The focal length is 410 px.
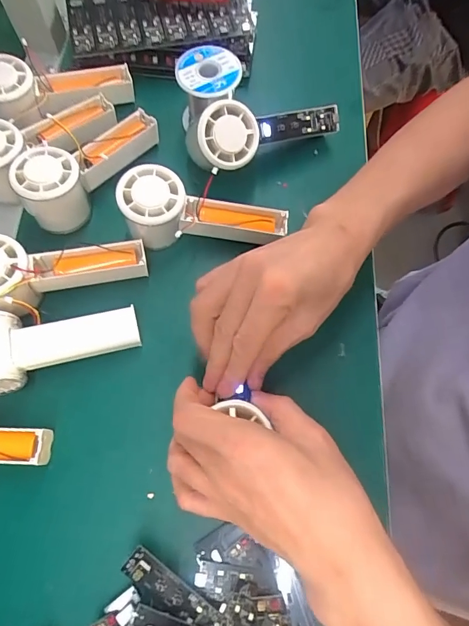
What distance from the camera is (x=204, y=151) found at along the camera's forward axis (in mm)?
366

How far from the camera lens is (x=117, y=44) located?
43.1 centimetres

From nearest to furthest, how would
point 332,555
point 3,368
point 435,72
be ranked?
point 332,555 → point 3,368 → point 435,72

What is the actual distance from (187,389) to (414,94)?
33.37 inches

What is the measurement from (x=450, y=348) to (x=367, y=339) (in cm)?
6.8

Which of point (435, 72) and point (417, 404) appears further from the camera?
point (435, 72)

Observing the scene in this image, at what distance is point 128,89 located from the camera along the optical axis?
43.3cm

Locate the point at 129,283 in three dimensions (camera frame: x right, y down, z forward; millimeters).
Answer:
(-97, -27, 377)

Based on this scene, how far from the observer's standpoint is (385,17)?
79.8cm

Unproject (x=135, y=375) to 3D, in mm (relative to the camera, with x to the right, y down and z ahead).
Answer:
(-89, 57, 367)

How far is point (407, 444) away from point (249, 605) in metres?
0.201

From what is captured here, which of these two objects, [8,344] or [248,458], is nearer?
[248,458]

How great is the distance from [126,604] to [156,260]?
10.84 inches

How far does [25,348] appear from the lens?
0.324 meters

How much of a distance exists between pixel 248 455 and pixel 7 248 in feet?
0.835

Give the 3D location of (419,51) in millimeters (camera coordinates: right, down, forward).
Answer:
(348, -493, 766)

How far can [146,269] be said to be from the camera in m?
0.366

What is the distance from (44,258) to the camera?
1.157 ft

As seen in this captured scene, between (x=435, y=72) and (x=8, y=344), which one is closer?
(x=8, y=344)

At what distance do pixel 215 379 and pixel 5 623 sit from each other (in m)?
0.229

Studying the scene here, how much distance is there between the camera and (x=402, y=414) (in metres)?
0.395

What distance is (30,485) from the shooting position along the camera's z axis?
1.104 feet

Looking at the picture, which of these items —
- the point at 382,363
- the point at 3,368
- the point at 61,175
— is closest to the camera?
the point at 3,368
